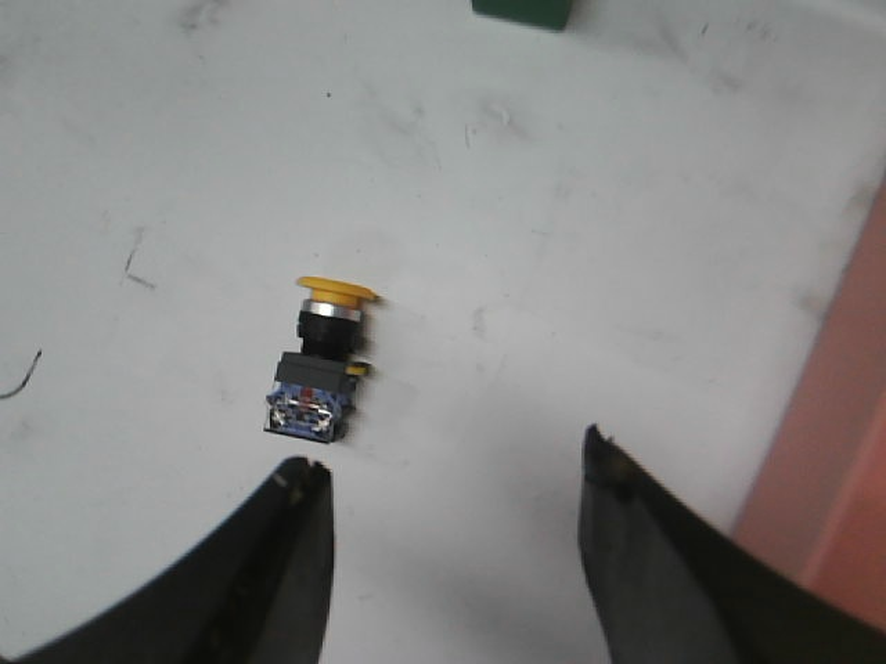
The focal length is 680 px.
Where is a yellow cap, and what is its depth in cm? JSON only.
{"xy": [342, 293], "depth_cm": 31.9}
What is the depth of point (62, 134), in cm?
37.2
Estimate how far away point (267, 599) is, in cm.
8.3
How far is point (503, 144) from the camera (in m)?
0.349
